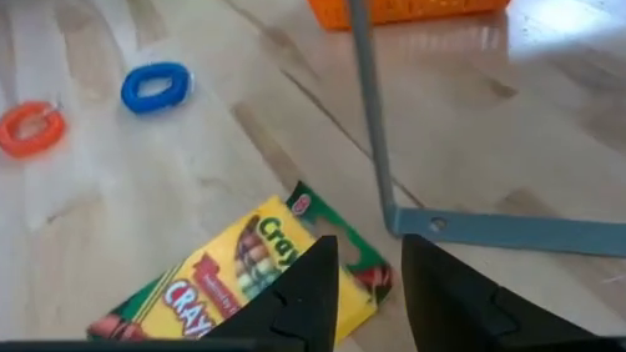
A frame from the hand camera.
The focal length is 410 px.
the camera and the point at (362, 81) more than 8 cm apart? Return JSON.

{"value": true}

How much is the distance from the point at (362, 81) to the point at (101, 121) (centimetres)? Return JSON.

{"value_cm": 23.2}

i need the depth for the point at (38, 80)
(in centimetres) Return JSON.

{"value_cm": 35.2}

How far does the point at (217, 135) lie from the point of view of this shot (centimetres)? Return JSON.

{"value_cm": 25.3}

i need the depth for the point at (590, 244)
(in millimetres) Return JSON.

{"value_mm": 155}

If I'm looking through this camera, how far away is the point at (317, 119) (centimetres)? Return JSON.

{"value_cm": 24.1}

